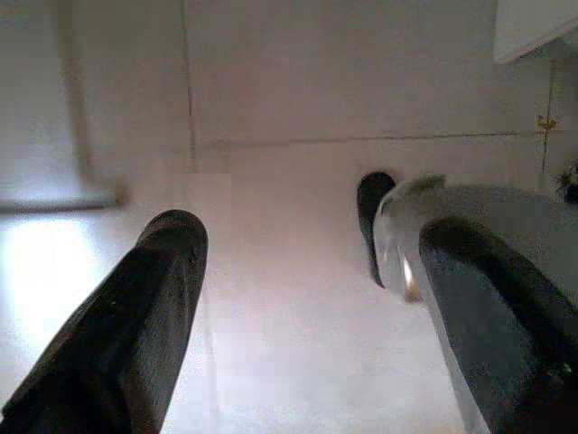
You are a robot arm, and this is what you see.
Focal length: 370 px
The depth of the point at (324, 159) is 60.4 cm.
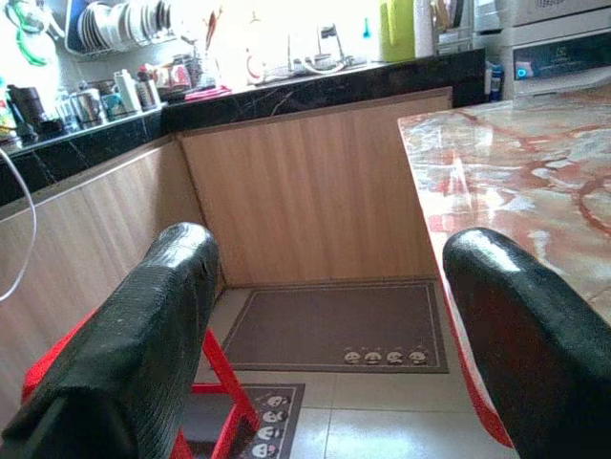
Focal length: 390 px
The depth of the point at (26, 328) is 76.6 cm.
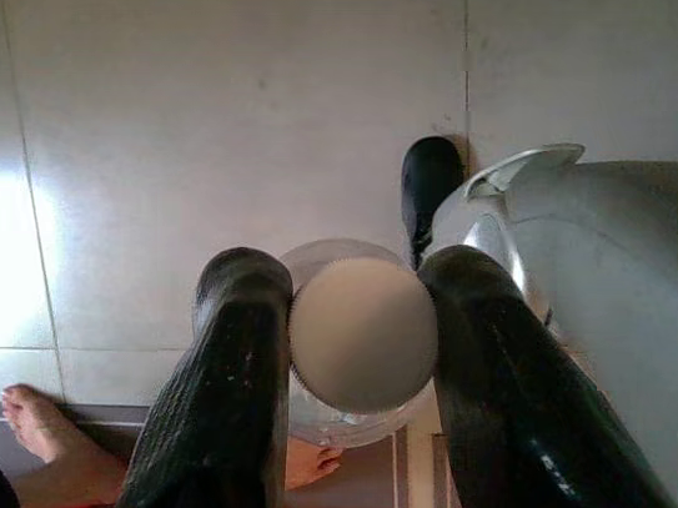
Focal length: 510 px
The depth of the pale round cap at (363, 333) is 8.7 cm.
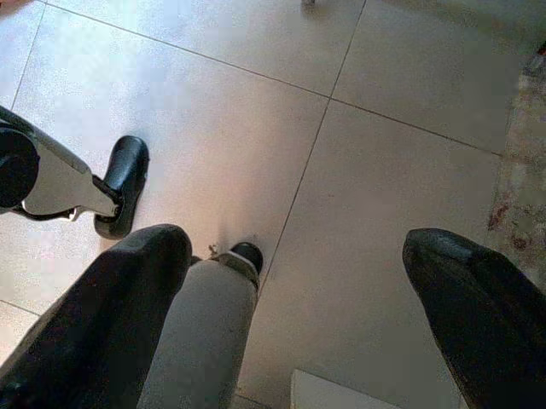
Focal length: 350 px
The depth of the tiled floor at (255, 128) is 59.1 cm.
